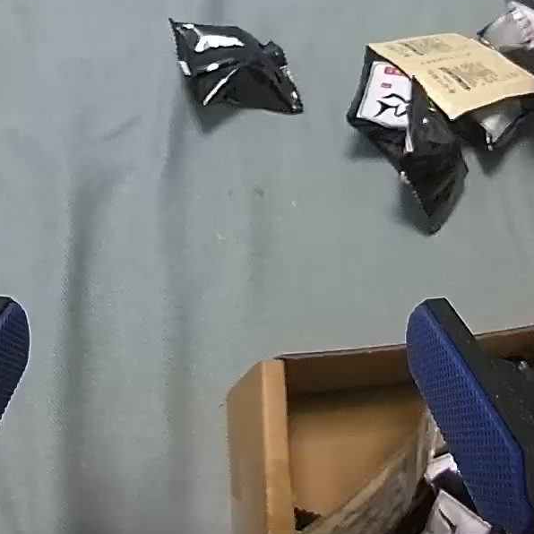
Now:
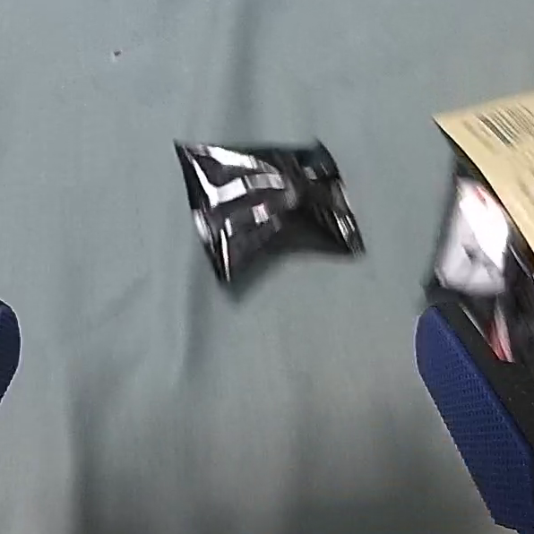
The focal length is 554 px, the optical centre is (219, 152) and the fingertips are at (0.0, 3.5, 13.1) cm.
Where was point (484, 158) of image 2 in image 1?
[401, 60]
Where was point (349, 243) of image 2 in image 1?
[293, 105]
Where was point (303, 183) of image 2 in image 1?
[260, 54]
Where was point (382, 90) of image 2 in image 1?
[321, 22]
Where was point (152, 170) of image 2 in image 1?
[148, 54]
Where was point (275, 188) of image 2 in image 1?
[240, 49]
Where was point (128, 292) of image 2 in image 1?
[124, 125]
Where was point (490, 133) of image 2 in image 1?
[407, 50]
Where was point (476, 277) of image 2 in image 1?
[388, 115]
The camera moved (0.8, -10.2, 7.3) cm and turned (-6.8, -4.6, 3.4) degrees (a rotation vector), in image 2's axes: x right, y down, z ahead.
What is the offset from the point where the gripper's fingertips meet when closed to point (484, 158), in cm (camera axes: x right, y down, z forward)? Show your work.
In image 1: (401, 60)
Lens distortion: noticeable, but triangulation still works here
With the camera's turn undone = (401, 60) rotated by (6.8, 4.6, -3.4) degrees = (450, -26)
Parallax in y = -26 − 158 = -184 px
Pixels from centre = -26 − 152 = -178 px
Depth = (focal length × move down − pixels from centre × move ahead) ÷ parallax = (554 × (-10.2) − (-178) × 7.3) ÷ (-184) = (-5650.8 − (-1299.4)) ÷ (-184) = -4351.4 ÷ (-184) = 23.6 cm
Right of the camera ≈ 12.3 cm
Down from the camera ≈ 0.3 cm
From the fingertips = (right, down, depth) − fingertips = (12.3, 0.3, 23.6) − (0.0, 3.5, 13.1) = (12.3, -3.2, 10.5) cm
Between the fingers? no
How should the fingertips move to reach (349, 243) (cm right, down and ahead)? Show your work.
In image 1: (293, 105)
Lens distortion: small
With the camera's turn undone = (293, 105) rotated by (6.8, 4.6, -3.4) degrees = (336, 31)
Parallax in y = 31 − 243 = -212 px
Pixels from centre = 31 − 152 = -121 px
Depth = (focal length × move down − pixels from centre × move ahead) ÷ parallax = (554 × (-10.2) − (-121) × 7.3) ÷ (-212) = (-5650.8 − (-883.3)) ÷ (-212) = -4767.5 ÷ (-212) = 22.5 cm
Right of the camera ≈ 5.5 cm
Down from the camera ≈ 3.8 cm
From the fingertips = (right, down, depth) − fingertips = (5.5, 3.8, 22.5) − (0.0, 3.5, 13.1) = (5.5, 0.3, 9.4) cm
Between the fingers? no
